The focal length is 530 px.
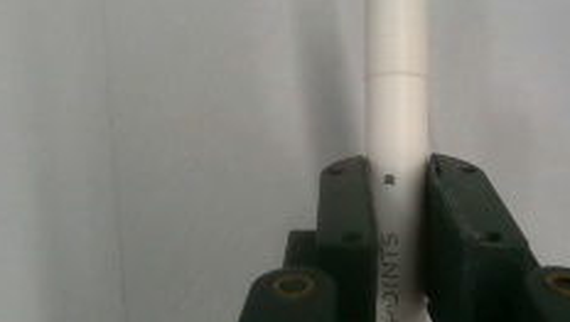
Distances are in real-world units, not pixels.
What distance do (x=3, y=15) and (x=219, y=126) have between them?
0.080 meters

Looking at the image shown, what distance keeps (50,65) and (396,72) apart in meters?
0.120

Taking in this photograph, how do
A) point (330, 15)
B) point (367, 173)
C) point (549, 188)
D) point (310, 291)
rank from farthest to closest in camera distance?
1. point (330, 15)
2. point (549, 188)
3. point (367, 173)
4. point (310, 291)

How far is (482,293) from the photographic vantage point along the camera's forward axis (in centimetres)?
7.2

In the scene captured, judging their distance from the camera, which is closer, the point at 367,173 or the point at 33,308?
the point at 367,173

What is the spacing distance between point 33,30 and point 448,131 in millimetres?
134

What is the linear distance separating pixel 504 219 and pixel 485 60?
93 millimetres

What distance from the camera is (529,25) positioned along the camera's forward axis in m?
0.159

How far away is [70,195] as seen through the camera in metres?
0.164

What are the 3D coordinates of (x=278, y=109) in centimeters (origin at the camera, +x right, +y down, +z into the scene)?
(-0.1, -1.5, 16.3)

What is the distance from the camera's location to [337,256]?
7.7 cm

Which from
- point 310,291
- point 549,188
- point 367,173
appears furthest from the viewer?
point 549,188

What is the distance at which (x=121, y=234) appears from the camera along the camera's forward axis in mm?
160

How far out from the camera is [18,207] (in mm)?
165

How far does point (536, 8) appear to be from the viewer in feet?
0.524

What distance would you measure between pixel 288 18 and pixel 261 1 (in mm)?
11

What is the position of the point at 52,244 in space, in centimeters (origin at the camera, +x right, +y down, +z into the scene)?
(-6.6, 2.4, 16.1)

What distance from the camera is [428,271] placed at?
9.4cm

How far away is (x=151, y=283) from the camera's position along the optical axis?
0.155 m

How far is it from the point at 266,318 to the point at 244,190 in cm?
9.3

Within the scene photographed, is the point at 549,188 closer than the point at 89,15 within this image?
Yes

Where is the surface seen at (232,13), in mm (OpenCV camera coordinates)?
(-16, -46, 172)

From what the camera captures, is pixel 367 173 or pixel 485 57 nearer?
pixel 367 173
